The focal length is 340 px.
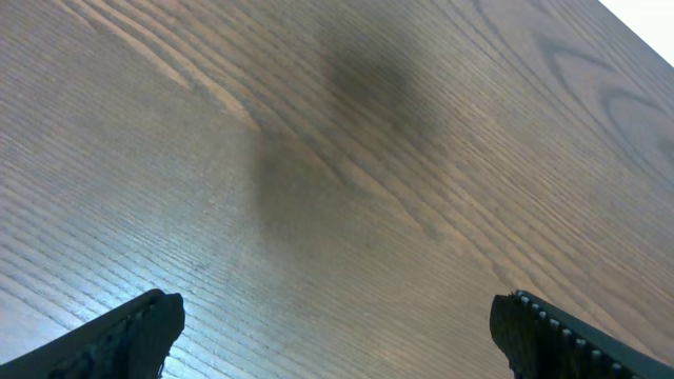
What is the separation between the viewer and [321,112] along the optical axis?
0.284 metres

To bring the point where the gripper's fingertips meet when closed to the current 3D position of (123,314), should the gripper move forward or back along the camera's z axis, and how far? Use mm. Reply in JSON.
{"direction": "back", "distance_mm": 18}

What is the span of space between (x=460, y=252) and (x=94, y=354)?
0.951 ft

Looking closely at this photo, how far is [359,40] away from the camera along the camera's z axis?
0.301 m

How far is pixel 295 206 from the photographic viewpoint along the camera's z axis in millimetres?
270

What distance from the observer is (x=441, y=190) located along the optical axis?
0.309 meters

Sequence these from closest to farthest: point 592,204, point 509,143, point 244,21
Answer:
point 244,21 → point 509,143 → point 592,204

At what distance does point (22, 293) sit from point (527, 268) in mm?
399

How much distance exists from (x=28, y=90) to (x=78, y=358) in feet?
0.817

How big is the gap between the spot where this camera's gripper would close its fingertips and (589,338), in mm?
58

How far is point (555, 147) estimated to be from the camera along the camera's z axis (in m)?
0.354

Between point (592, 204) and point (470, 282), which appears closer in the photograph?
point (470, 282)

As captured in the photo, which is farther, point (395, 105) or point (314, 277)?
point (395, 105)

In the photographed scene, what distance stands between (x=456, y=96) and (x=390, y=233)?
0.481 ft

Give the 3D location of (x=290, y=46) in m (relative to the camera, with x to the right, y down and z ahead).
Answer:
(-0.041, -0.118, 0.282)

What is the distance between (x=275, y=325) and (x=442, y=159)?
0.201 meters

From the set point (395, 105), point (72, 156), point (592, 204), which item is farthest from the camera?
point (592, 204)

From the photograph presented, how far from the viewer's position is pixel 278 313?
0.259 meters

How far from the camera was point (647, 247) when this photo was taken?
1.237 feet

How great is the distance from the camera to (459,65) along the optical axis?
0.329 metres

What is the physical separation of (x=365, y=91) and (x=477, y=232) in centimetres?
16.4

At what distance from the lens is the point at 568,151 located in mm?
358

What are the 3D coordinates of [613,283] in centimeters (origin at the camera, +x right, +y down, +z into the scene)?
(28.9, 9.9, 35.8)

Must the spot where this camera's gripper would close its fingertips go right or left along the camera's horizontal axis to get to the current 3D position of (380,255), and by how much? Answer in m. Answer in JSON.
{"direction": "right", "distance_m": 0.035}

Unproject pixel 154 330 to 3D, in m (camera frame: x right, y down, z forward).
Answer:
(-0.048, 0.036, 0.088)

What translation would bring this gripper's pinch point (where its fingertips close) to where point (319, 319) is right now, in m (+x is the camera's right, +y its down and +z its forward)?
(-0.015, 0.068, 0.172)
